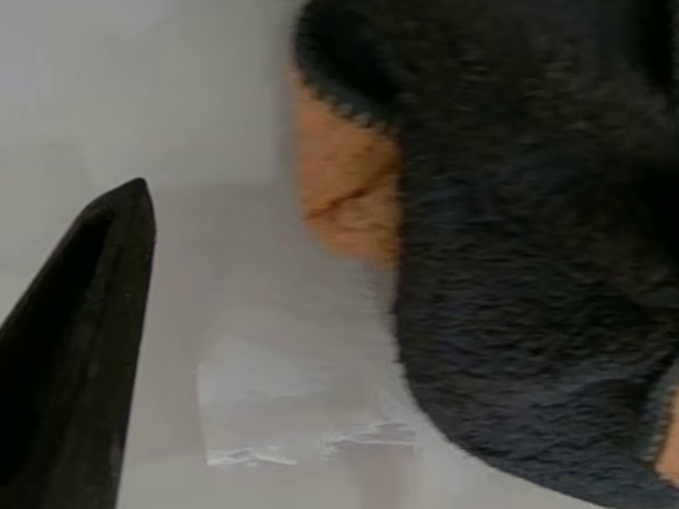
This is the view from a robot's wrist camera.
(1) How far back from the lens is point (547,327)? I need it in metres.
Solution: 0.133 m, roughly.
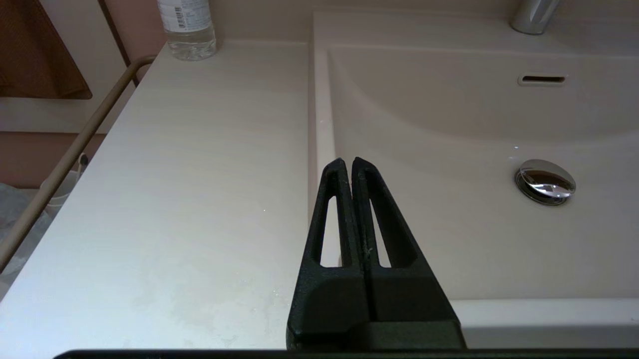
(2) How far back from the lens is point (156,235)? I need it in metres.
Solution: 0.286 m, roughly.
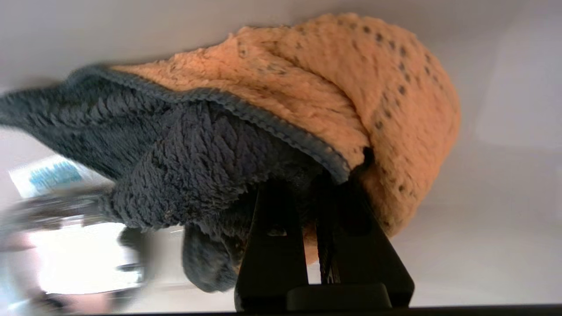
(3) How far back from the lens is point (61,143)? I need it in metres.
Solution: 0.153 m, roughly.
